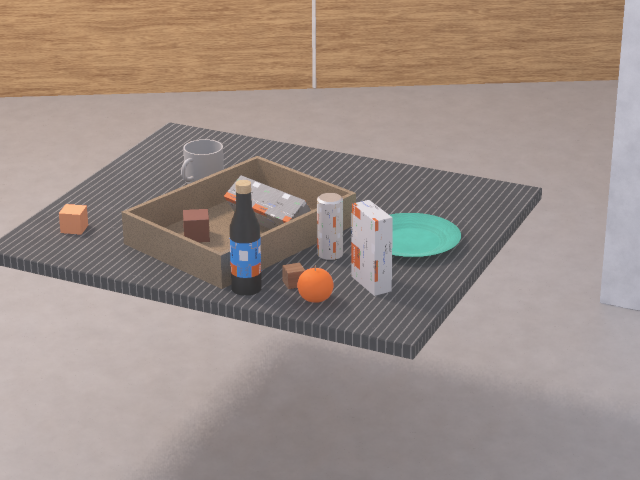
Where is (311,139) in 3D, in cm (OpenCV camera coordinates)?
(-2.9, -34.7, 532.9)

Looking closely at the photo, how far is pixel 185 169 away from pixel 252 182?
0.733ft

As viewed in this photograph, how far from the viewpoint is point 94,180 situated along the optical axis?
11.672 feet

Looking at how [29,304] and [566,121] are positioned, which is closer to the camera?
[29,304]

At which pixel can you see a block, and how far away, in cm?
(292, 274), 306.4 cm

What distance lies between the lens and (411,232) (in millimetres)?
3294

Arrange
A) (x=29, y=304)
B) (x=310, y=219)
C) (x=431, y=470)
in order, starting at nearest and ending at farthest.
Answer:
(x=310, y=219), (x=431, y=470), (x=29, y=304)

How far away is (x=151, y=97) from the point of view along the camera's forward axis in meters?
5.698

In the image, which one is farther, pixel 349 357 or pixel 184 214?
pixel 349 357

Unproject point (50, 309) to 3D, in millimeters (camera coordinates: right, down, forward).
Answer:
(-743, 191, 4255)

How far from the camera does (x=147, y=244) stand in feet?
10.513

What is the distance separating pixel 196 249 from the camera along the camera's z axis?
309.4 cm

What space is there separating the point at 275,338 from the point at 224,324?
160mm

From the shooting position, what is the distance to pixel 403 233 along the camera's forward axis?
329.0 cm

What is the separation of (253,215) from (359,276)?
0.257m

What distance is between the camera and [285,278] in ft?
10.114

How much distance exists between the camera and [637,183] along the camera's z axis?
4.067m

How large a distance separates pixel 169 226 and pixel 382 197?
0.488 meters
